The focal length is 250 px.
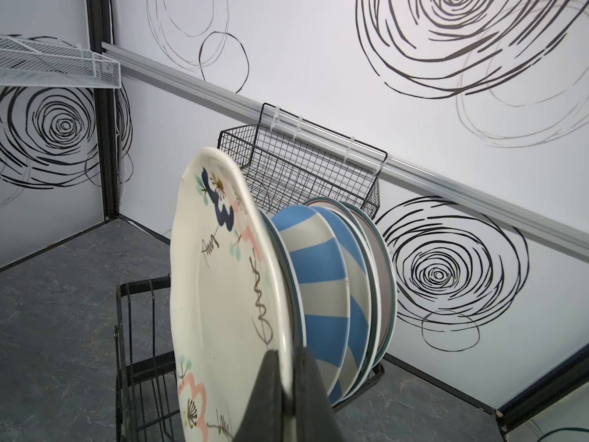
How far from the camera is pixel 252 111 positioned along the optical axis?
1.671ft

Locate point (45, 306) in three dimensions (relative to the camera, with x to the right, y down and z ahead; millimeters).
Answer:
(-489, 156, 468)

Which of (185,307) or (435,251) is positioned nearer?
(185,307)

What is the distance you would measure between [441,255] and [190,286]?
1.741 ft

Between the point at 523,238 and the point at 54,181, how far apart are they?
3.403ft

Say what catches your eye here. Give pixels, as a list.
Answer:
- cream plate (224, 306)

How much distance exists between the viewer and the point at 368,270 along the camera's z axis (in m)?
0.224

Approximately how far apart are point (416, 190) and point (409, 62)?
0.217 meters

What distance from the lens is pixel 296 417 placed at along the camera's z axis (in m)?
0.071

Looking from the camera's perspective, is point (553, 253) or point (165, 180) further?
point (165, 180)

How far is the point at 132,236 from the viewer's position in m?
0.685

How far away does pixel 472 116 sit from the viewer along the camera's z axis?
1.422ft

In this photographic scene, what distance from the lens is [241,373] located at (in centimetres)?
12.7

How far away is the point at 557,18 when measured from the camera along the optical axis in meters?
0.362

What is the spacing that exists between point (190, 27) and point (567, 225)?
802mm

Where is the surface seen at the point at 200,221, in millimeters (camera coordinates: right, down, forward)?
(-68, 1, 177)

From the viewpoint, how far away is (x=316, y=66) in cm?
47.3

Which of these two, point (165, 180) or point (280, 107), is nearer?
point (280, 107)
